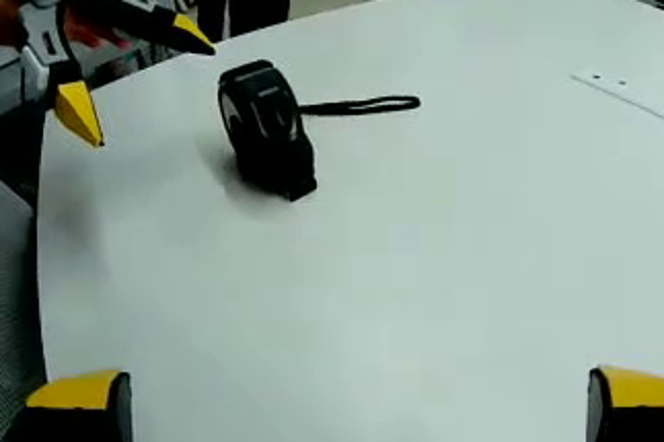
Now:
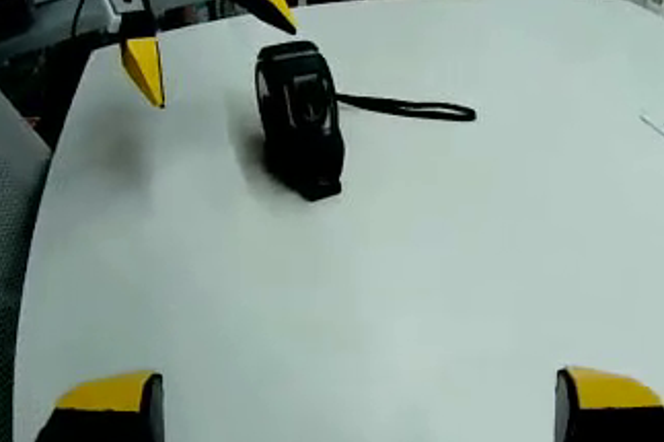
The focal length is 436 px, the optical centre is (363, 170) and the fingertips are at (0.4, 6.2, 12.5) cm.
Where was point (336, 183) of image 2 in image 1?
[312, 180]
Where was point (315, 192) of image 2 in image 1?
[296, 191]
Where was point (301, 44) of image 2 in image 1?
[258, 63]
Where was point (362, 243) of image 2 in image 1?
[341, 238]
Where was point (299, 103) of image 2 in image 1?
[267, 114]
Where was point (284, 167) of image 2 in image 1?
[261, 175]
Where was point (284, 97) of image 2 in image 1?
[253, 111]
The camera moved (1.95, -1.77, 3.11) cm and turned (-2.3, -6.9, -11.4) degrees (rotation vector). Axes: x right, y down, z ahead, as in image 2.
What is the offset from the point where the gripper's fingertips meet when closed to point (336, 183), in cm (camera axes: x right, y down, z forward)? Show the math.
In image 1: (312, 180)
Lens distortion: small
Corrected for the turn = (312, 180) rotated by (2.3, 6.9, 11.4) degrees = (365, 158)
Disparity in x = 365 - 336 = 29 px
Pixels from centre = 365 - 363 = 2 px
Depth = (focal length * move right - pixels from centre * move ahead) / disparity = (436 * 1.95 - 2 * 3.11) / 29 = (850.2 - 6.22) / 29 = 843.98 / 29 = 29.1 cm
Right of the camera = (x - centre x) * depth / focal length = (336 - 363) * 29.1 / 436 = -1.8 cm
Down from the camera = (y - centre y) * depth / focal length = (183 - 170) * 29.1 / 436 = 0.9 cm
Offset = (right, down, depth) - fingertips = (-1.8, 0.9, 29.1) - (0.4, 6.2, 12.5) = (-2.2, -5.3, 16.6) cm
Is that point where the fingertips would close? no
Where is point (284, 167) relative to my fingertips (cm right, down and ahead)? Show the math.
In image 1: (261, 175)
Lens distortion: small
Corrected for the turn = (261, 175) rotated by (2.3, 6.9, 11.4) degrees = (317, 143)
Disparity in x = 317 - 284 = 33 px
Pixels from centre = 317 - 363 = -46 px
Depth = (focal length * move right - pixels from centre * move ahead) / disparity = (436 * 1.95 - (-46) * 3.11) / 33 = (850.2 - (-143.06)) / 33 = 993.26 / 33 = 30.1 cm
Right of the camera = (x - centre x) * depth / focal length = (284 - 363) * 30.1 / 436 = -5.5 cm
Down from the camera = (y - centre y) * depth / focal length = (167 - 170) * 30.1 / 436 = -0.2 cm
Offset = (right, down, depth) - fingertips = (-5.5, -0.2, 30.1) - (0.4, 6.2, 12.5) = (-5.9, -6.4, 17.6) cm
Is that point where the fingertips would close? no
